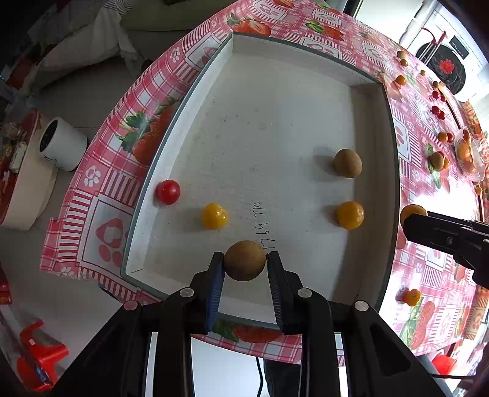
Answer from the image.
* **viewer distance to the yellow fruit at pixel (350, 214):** 5 in
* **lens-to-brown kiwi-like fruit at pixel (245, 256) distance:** 4 in
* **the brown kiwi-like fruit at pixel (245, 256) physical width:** 1 in
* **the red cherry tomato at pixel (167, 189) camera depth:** 6 in
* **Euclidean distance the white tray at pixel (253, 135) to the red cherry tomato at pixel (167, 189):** 4 in
